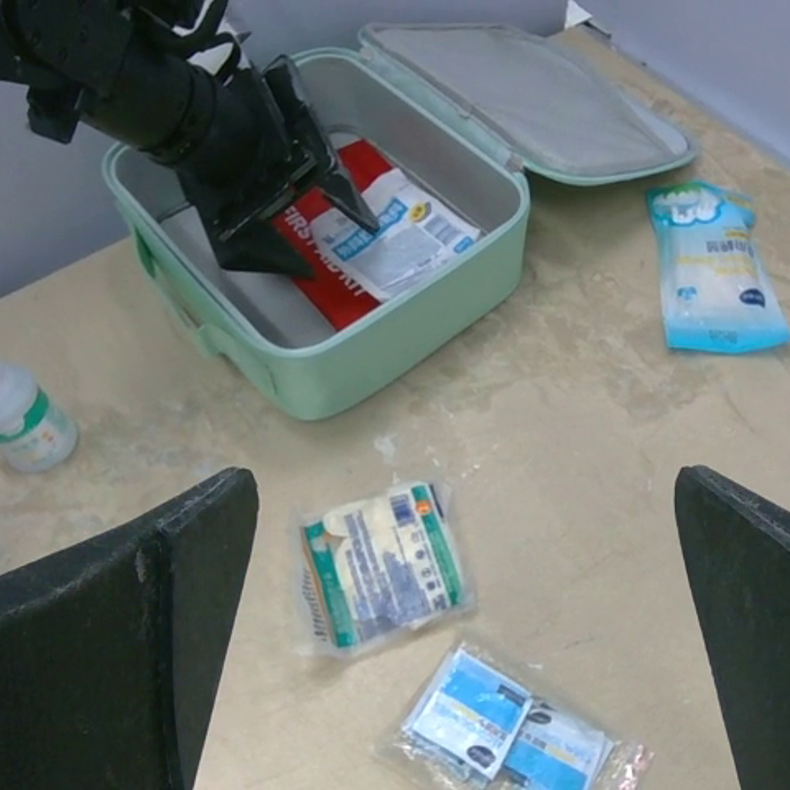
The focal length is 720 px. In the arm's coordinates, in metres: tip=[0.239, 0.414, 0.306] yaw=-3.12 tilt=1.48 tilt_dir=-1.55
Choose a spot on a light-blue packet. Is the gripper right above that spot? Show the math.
Light-blue packet: at (723, 316)
Spot straight below the gripper: (463, 722)
Error right in the picture ≈ 0.194 m
Error up in the picture ≈ 0.281 m
Picture right, in the arm's axes = (cos(yaw), sin(yaw)) = (cos(-3.12), sin(-3.12)) = (-1.000, -0.022)
Picture up, in the arm's axes = (-sin(yaw), cos(yaw)) = (0.022, -1.000)
Move = error right × picture right + error up × picture up = 0.194 × (-1.000, -0.022) + 0.281 × (0.022, -1.000) = (-0.188, -0.285) m
Target = tip + move = (0.239, 0.414) + (-0.188, -0.285) = (0.051, 0.129) m
Distance to move = √((-0.188)² + (-0.285)²) = 0.341 m
Lined up (within 0.02 m)? 0.341 ≥ 0.02, so no
